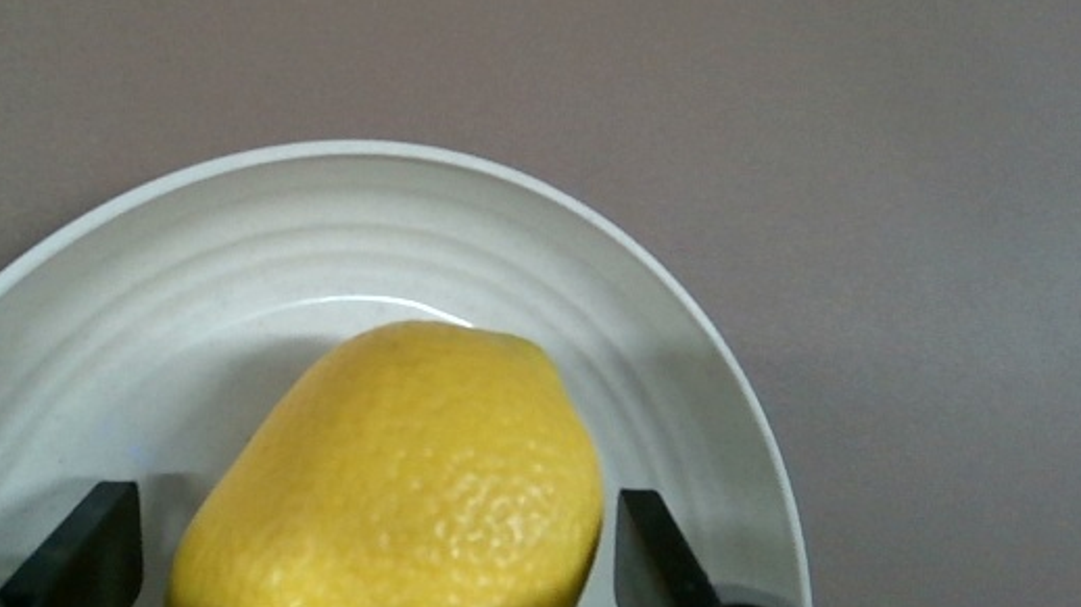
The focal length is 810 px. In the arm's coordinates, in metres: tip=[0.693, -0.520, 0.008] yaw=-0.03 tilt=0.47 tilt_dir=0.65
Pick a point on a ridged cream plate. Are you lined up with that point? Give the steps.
Ridged cream plate: pixel (385, 236)
Going straight down, the gripper lands at: (379, 527)
Error right in the picture ≈ 0.000 m
Error up in the picture ≈ 0.059 m
Picture right, in the arm's axes = (cos(yaw), sin(yaw)) = (cos(-0.03), sin(-0.03)) = (1.000, -0.030)
Picture up, in the arm's axes = (-sin(yaw), cos(yaw)) = (0.030, 1.000)
Move = error right × picture right + error up × picture up = 0.000 × (1.000, -0.030) + 0.059 × (0.030, 1.000) = (0.002, 0.059) m
Goal = tip + move = (0.693, -0.520) + (0.002, 0.059) = (0.695, -0.461) m
Length of the move = √(0.002² + 0.059²) = 0.059 m
Lined up (within 0.02 m)? 0.059 ≥ 0.02, so no
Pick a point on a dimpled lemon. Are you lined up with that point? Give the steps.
Dimpled lemon: pixel (393, 528)
Going straight down, the gripper lands at: (379, 527)
Error right in the picture ≈ -0.014 m
Error up in the picture ≈ 0.008 m
Picture right, in the arm's axes = (cos(yaw), sin(yaw)) = (cos(-0.03), sin(-0.03)) = (1.000, -0.030)
Picture up, in the arm's axes = (-sin(yaw), cos(yaw)) = (0.030, 1.000)
Move = error right × picture right + error up × picture up = -0.014 × (1.000, -0.030) + 0.008 × (0.030, 1.000) = (-0.014, 0.008) m
Goal = tip + move = (0.693, -0.520) + (-0.014, 0.008) = (0.679, -0.512) m
Length of the move = √((-0.014)² + 0.008²) = 0.016 m
Lined up (within 0.02 m)? 0.016 < 0.02, so yes
